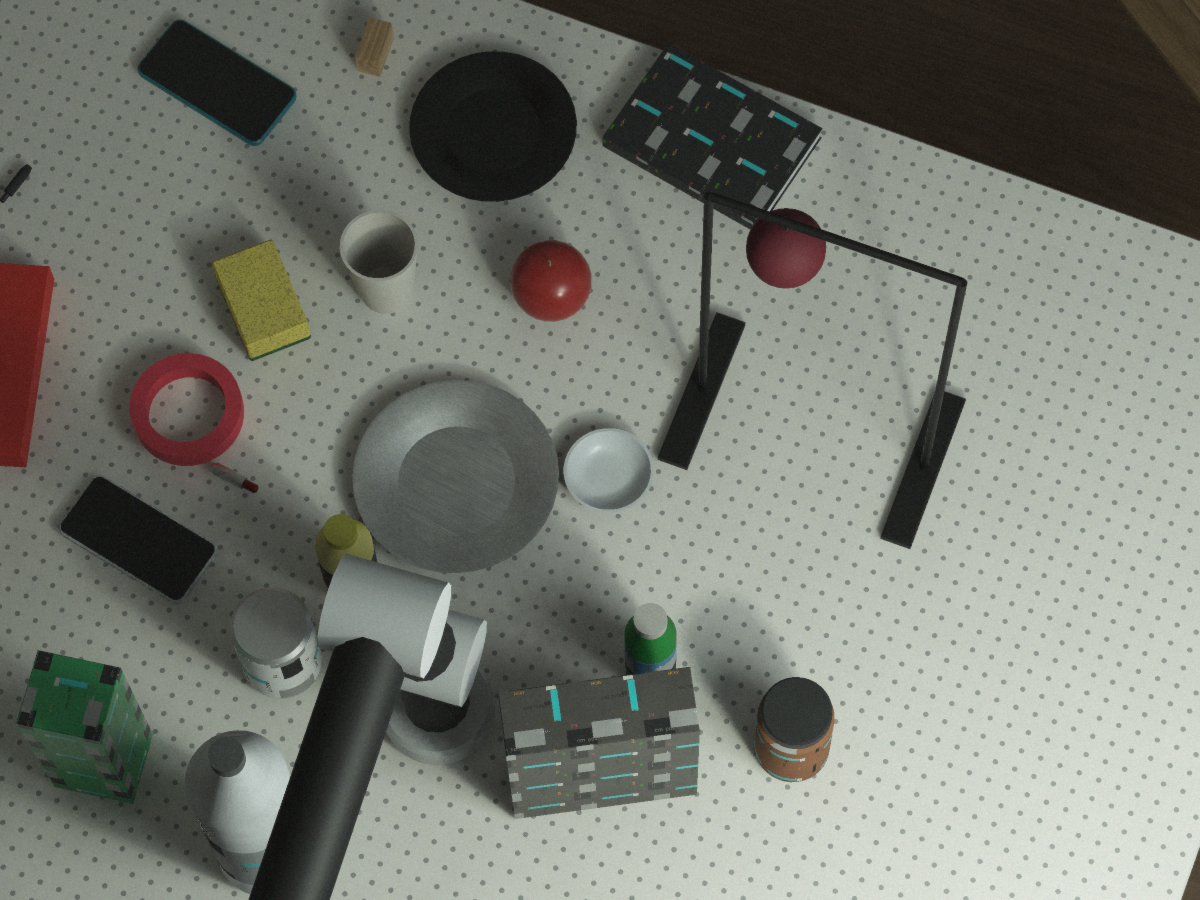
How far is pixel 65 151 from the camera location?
11.014ft

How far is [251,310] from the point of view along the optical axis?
3252 millimetres

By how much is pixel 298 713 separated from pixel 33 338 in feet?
1.479

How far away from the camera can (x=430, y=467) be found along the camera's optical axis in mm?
3227

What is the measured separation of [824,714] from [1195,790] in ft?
1.199

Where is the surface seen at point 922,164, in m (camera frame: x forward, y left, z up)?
(3.338, -0.317, 0.280)

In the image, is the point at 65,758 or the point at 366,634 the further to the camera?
the point at 65,758

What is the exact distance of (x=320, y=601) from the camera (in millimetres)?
3184

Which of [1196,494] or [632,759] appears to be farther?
[1196,494]

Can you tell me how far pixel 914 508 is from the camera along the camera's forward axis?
3.196m

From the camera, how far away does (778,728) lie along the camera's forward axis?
3.010 metres

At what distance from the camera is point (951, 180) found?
3.332 m

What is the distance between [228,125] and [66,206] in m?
0.178

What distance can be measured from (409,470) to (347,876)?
1.299ft

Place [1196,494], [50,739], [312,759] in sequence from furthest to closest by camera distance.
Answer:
[1196,494] → [50,739] → [312,759]

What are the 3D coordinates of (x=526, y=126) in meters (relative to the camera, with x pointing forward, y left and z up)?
(3.355, 0.073, 0.319)

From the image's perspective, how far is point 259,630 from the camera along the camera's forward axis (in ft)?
10.035
